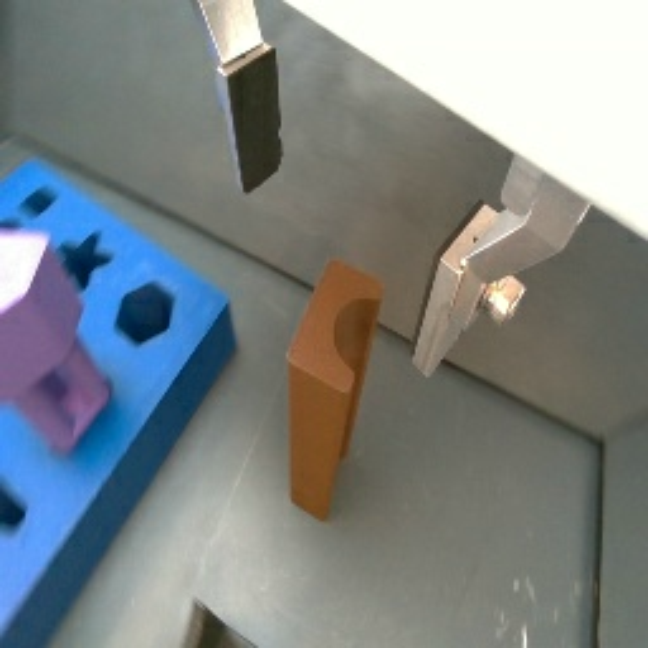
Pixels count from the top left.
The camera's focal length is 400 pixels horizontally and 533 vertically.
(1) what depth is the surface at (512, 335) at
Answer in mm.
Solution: Roughly 316mm.
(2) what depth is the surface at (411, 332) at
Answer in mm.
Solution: Roughly 340mm.
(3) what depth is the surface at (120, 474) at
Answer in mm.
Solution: Roughly 248mm.
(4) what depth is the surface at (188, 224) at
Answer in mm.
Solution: Roughly 394mm.
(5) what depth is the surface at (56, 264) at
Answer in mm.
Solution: Roughly 192mm.
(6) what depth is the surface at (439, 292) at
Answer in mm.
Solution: Roughly 123mm.
